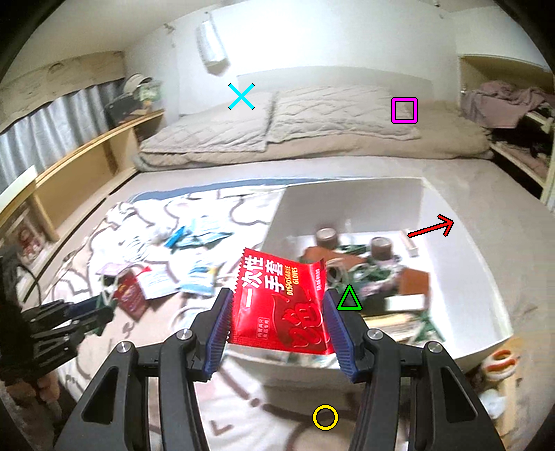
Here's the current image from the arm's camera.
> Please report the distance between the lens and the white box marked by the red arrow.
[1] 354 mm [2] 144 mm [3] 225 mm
3
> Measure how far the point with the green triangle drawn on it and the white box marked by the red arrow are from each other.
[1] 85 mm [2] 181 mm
2
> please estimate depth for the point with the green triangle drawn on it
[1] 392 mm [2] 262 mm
2
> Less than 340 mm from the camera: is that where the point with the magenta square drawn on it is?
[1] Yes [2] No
2
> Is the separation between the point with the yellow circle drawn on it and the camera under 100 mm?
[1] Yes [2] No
2
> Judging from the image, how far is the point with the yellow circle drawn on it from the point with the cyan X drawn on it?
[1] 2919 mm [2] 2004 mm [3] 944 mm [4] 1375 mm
4
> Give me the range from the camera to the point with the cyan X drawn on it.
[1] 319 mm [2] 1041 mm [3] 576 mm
2
